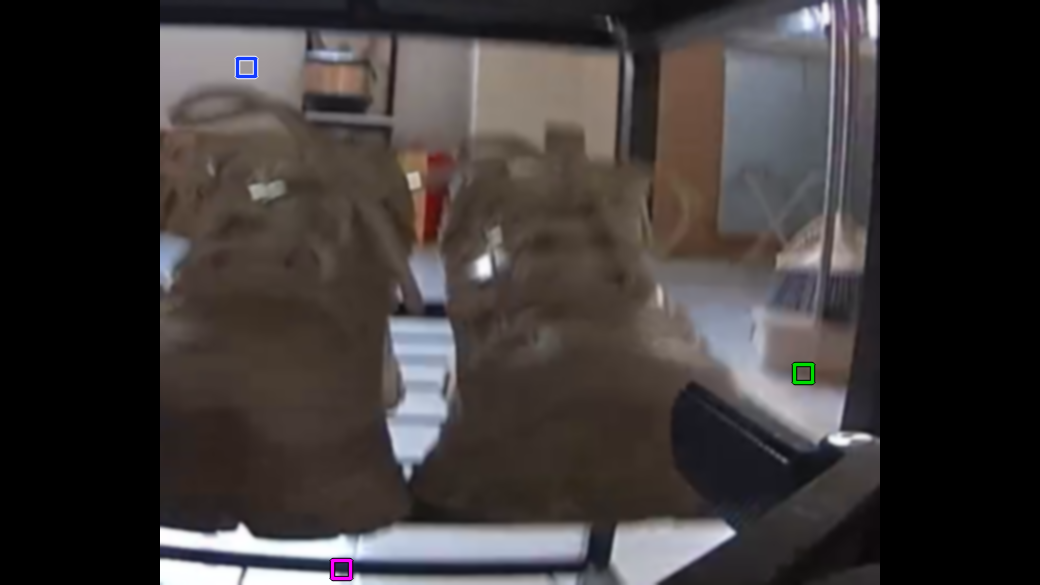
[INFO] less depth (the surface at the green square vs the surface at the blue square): the surface at the green square
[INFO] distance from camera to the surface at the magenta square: 55.9 cm
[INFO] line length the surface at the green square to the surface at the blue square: 221.6 cm
